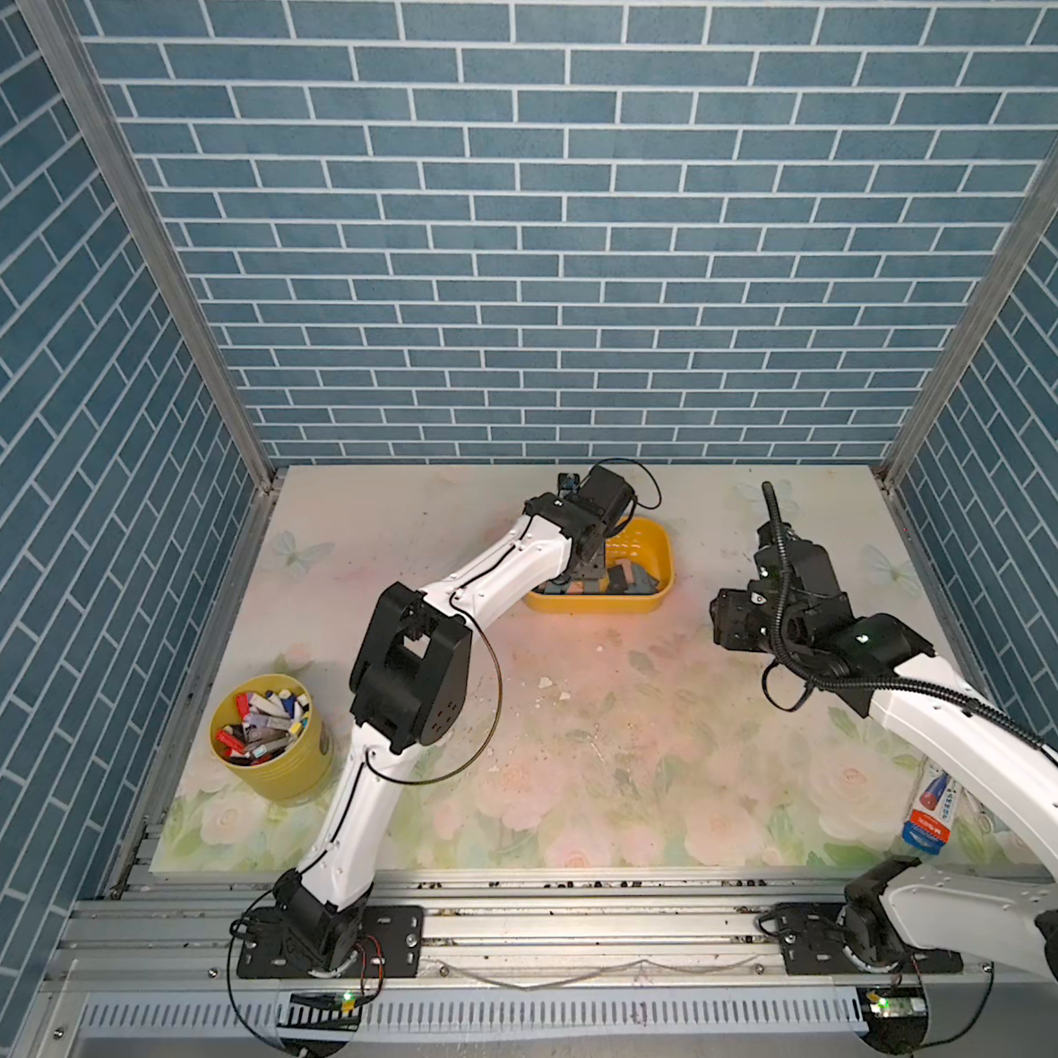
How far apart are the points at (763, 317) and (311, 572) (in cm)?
83.3
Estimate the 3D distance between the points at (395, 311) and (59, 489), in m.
0.506
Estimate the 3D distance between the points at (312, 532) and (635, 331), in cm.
64.0
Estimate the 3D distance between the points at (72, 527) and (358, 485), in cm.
49.7
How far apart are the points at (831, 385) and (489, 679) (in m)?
0.750
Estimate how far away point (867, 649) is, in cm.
56.7
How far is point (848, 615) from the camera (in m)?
0.620
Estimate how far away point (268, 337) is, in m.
1.045
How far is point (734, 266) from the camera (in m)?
0.955
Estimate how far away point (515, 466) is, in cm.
124.0
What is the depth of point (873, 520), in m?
1.177
